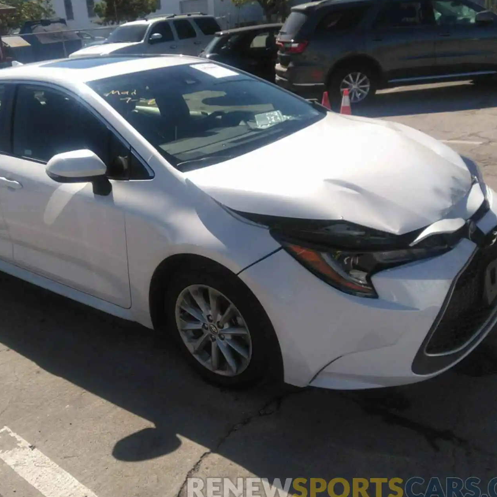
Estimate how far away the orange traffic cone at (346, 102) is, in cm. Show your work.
Endpoints: (348, 88), (344, 114)
Actual size: about 33.2 cm
Size in the image = sqrt((348 - 344)^2 + (114 - 88)^2) = 26 px
Focal length: about 610 px
Distance from the camera = focal length * actual size / size in the image = 610 * 33.2 / 26 = 778.9 cm
